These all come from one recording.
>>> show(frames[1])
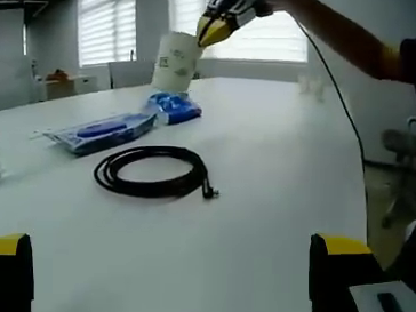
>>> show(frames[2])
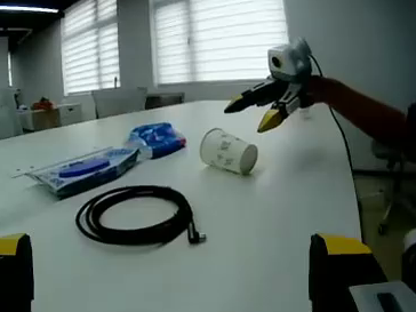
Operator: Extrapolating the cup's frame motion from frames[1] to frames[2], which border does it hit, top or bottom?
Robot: bottom
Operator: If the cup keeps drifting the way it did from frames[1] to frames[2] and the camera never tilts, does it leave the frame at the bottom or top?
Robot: bottom
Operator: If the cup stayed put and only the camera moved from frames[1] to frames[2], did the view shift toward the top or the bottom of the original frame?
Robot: the top
